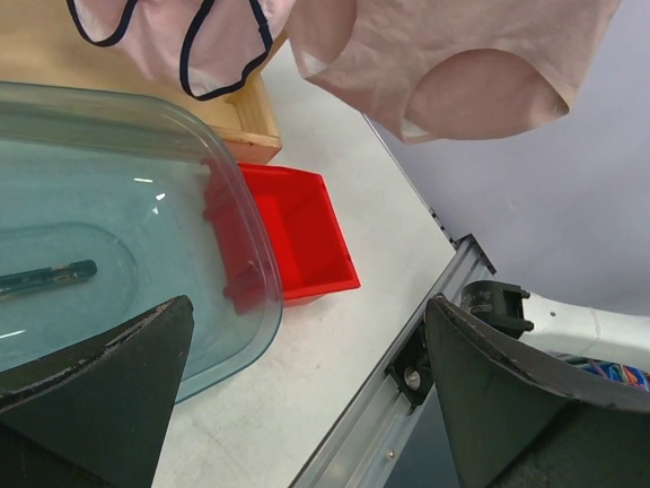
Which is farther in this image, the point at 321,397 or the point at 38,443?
the point at 321,397

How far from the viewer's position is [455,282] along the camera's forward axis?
765 mm

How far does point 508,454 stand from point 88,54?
1.747 feet

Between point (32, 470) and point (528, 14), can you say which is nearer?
point (32, 470)

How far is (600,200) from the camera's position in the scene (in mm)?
718

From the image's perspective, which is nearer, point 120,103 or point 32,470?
point 32,470

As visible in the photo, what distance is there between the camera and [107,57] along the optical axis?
0.481 m

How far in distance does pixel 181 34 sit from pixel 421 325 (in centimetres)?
46.7

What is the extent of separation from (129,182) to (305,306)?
0.765ft

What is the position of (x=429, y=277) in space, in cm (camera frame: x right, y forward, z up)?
(17.0, 72.4, -5.5)

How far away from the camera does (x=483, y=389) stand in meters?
0.096

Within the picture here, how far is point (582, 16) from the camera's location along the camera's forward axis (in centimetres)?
30.7

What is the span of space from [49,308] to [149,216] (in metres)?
0.130

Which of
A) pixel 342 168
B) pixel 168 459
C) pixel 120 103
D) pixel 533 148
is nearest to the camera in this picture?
pixel 168 459

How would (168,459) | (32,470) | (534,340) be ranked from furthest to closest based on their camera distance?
(534,340) > (168,459) > (32,470)

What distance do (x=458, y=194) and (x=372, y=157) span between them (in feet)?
0.635

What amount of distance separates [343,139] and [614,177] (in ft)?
1.418

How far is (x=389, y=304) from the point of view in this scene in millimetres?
627

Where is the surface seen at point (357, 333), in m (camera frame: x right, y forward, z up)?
(0.041, 0.559, -0.113)

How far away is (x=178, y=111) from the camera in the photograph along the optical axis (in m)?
0.412

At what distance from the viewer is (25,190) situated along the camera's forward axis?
37.4 cm

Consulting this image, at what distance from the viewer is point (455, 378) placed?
4.60 inches

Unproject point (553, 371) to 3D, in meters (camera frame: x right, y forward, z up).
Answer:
(0.044, 0.085, -0.025)
